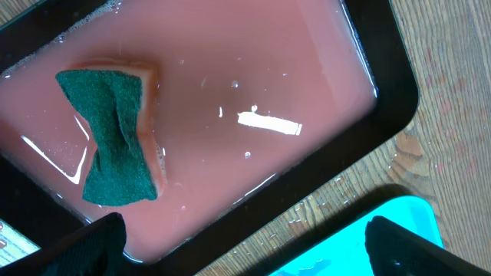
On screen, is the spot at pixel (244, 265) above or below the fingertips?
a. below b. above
a
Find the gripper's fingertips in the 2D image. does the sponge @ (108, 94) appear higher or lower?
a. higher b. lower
a
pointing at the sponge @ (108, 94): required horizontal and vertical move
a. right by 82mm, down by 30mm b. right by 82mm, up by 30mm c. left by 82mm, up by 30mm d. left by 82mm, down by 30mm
c
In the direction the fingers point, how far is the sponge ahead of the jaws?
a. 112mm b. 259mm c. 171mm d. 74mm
d
